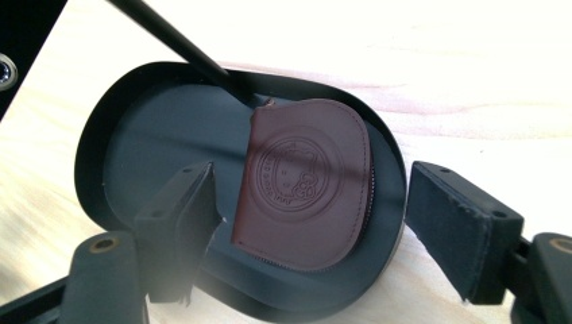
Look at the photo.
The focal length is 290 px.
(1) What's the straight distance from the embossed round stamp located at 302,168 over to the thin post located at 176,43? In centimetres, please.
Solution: ~10.6 centimetres
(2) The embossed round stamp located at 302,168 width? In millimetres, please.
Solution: Close to 46 millimetres.
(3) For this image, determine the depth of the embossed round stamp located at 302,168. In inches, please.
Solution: About 7.2 inches.
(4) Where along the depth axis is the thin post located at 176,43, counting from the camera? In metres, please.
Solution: It's 0.173 metres away.
